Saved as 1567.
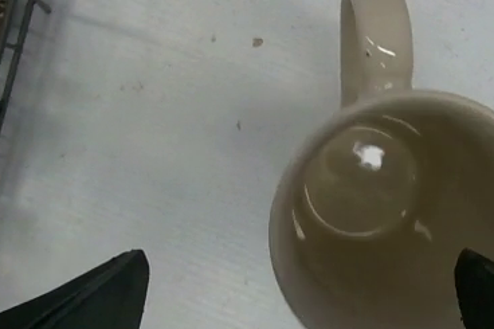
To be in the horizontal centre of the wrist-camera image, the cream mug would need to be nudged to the left.
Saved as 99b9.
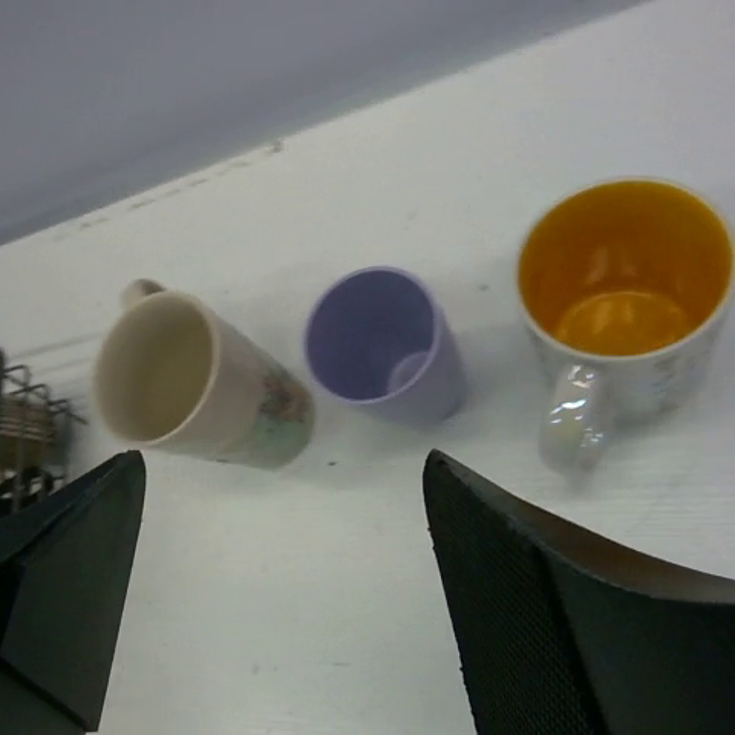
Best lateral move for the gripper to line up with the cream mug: left.
